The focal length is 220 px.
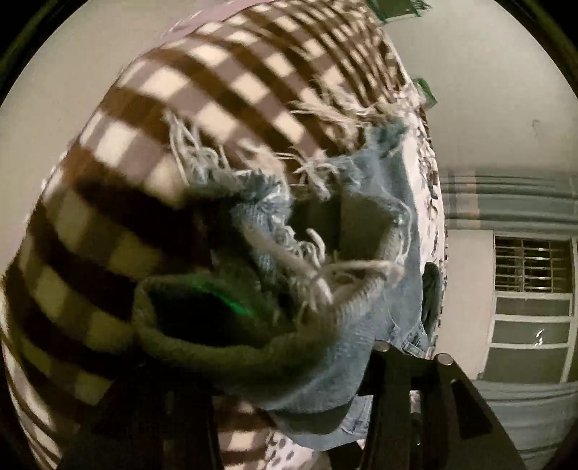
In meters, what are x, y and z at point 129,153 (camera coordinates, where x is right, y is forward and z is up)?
(-0.106, 0.107, 0.061)

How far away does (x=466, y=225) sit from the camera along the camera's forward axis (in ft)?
5.148

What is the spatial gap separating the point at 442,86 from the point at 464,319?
76.79 inches

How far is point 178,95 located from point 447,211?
2.262 metres

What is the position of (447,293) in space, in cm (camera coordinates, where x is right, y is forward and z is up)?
(136.7, 153.7, -40.9)

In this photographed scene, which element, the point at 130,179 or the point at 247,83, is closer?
the point at 130,179

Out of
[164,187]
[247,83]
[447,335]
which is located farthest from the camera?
[447,335]

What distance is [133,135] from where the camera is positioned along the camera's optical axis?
4.20 inches

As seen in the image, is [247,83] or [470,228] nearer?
[247,83]

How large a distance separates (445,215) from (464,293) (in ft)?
2.471

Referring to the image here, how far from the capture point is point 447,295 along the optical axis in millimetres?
1527

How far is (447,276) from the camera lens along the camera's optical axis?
1599 mm

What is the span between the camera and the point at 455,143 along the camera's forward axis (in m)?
1.550

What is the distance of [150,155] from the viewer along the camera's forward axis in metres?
0.118

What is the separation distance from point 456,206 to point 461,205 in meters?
0.061

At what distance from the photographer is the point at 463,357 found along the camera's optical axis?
3.949 feet

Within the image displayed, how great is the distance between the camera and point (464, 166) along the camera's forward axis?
1.698 metres

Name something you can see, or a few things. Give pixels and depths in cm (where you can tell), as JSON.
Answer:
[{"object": "checkered blanket", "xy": [202, 94], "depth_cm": 13.7}, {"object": "pants", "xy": [383, 289]}]
